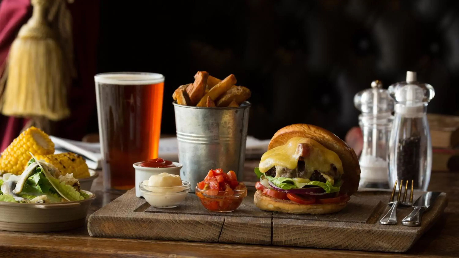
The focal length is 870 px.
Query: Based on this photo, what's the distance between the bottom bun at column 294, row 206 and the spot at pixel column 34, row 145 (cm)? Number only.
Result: 33.8
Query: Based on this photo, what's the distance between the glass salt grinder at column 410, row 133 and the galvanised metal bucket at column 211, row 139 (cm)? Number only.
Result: 26.7
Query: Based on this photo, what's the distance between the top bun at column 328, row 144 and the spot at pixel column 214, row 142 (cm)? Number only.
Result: 14.3
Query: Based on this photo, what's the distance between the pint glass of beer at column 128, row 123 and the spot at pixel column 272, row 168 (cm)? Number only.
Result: 23.7
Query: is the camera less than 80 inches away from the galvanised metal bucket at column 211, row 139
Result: Yes.
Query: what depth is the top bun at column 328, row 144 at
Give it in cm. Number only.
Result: 97.6
